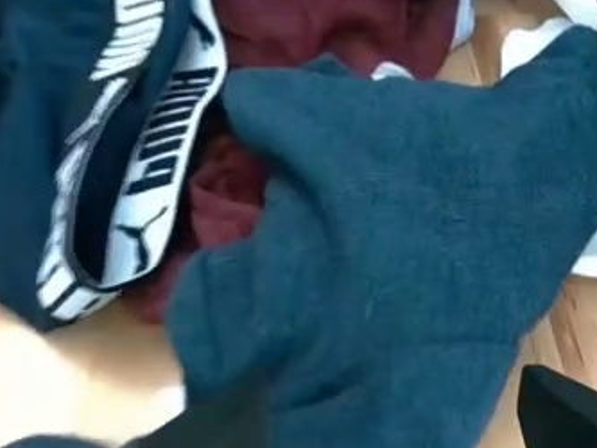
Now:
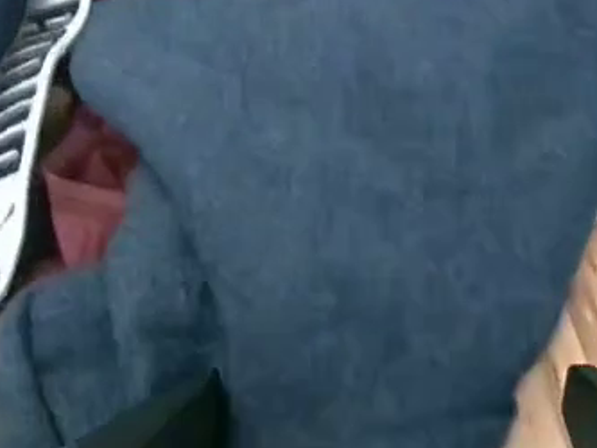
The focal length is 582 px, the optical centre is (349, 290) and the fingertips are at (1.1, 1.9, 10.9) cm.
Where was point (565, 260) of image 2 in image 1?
[560, 268]
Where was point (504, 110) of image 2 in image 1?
[526, 179]
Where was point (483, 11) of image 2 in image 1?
[514, 116]
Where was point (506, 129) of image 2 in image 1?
[526, 191]
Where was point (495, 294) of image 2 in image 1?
[514, 279]
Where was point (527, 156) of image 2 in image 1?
[539, 209]
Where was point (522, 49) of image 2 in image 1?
[540, 143]
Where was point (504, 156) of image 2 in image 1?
[524, 207]
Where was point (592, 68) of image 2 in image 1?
[586, 162]
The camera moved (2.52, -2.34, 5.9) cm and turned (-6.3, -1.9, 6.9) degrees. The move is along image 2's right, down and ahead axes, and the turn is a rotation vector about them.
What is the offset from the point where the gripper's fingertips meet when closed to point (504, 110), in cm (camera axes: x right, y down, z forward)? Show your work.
Match in image 1: (526, 179)
Lens distortion: small
With the camera's turn undone = (526, 179) rotated by (6.3, 1.9, -6.9) degrees = (534, 87)
Disparity in x = 534 - 504 = 30 px
Pixels from centre = 534 - 349 = 185 px
Depth = (focal length · move right - pixels from centre · move ahead) / disparity = (582 · 2.52 - 185 · 5.9) / 30 = (1466.64 - 1091.5) / 30 = 375.14 / 30 = 12.5 cm
Right of the camera = (x - centre x) · depth / focal length = (504 - 349) · 12.5 / 582 = 3.3 cm
Down from the camera = (y - centre y) · depth / focal length = (110 - 290) · 12.5 / 582 = -3.9 cm
Offset = (right, down, depth) - fingertips = (3.3, -3.9, 12.5) - (1.1, 1.9, 10.9) = (2.2, -5.8, 1.6) cm
Between the fingers? no
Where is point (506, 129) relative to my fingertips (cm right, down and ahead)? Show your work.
Match in image 1: (526, 191)
Lens distortion: small
With the camera's turn undone = (526, 191) rotated by (6.3, 1.9, -6.9) degrees = (535, 100)
Disparity in x = 535 - 506 = 29 px
Pixels from centre = 535 - 349 = 186 px
Depth = (focal length · move right - pixels from centre · move ahead) / disparity = (582 · 2.52 - 186 · 5.9) / 29 = (1466.64 - 1097.4) / 29 = 369.24 / 29 = 12.7 cm
Right of the camera = (x - centre x) · depth / focal length = (506 - 349) · 12.7 / 582 = 3.4 cm
Down from the camera = (y - centre y) · depth / focal length = (129 - 290) · 12.7 / 582 = -3.5 cm
Offset = (right, down, depth) - fingertips = (3.4, -3.5, 12.7) - (1.1, 1.9, 10.9) = (2.3, -5.4, 1.8) cm
Between the fingers? no
